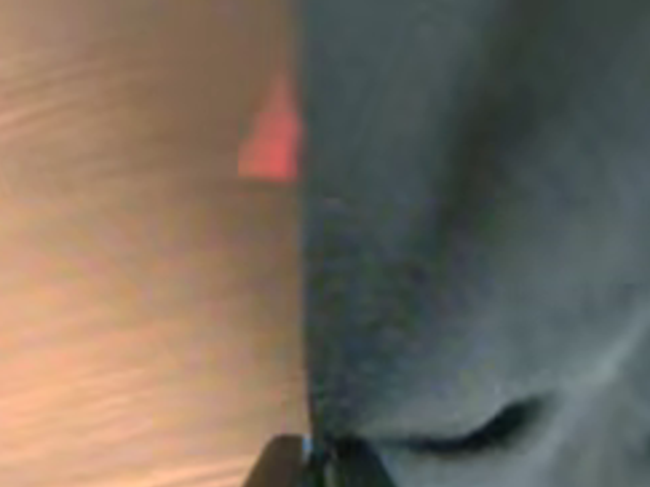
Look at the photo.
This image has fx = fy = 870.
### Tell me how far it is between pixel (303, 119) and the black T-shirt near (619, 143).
Around 12 cm.

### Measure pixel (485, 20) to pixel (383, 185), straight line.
~7 cm

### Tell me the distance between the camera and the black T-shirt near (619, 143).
Around 31 cm.

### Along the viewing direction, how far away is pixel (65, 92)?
Pixel (65, 92) sits about 34 cm away.

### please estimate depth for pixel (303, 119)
It's 33 cm away.

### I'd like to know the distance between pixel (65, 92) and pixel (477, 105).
16 cm

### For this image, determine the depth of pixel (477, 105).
32 cm from the camera.

